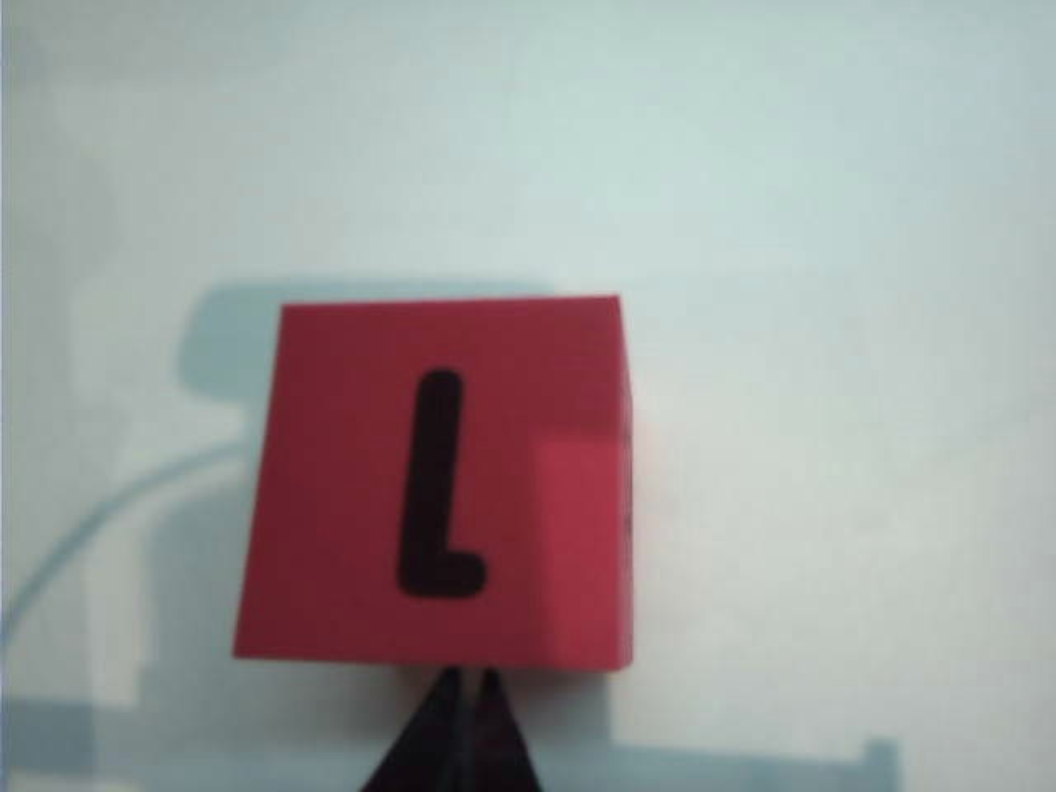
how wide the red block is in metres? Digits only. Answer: 0.046
